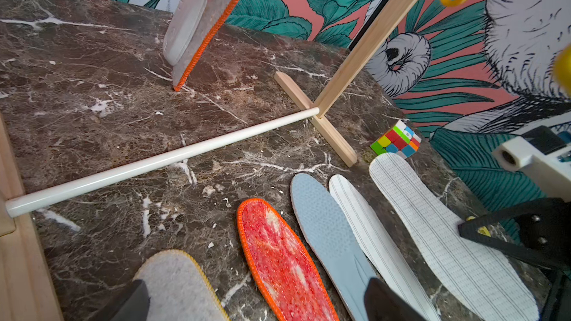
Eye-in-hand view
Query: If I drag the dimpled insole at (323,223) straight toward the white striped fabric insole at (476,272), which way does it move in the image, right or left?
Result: Right.
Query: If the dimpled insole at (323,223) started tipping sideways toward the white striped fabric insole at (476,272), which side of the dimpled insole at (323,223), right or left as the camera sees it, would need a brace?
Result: Right.
